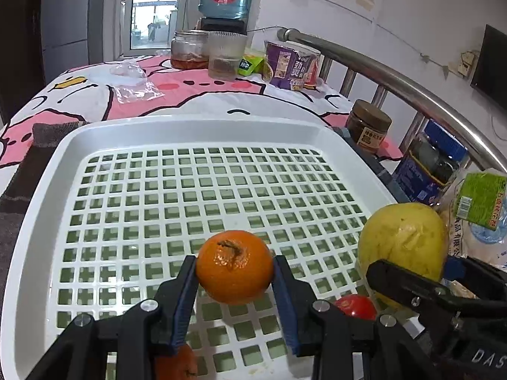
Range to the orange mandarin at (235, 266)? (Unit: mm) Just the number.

99

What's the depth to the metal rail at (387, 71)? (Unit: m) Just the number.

0.404

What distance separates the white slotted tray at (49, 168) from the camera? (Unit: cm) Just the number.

14.7

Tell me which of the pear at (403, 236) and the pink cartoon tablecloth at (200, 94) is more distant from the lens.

pink cartoon tablecloth

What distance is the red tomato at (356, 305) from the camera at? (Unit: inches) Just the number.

4.3

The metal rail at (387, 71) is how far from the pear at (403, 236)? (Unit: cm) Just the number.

53.1

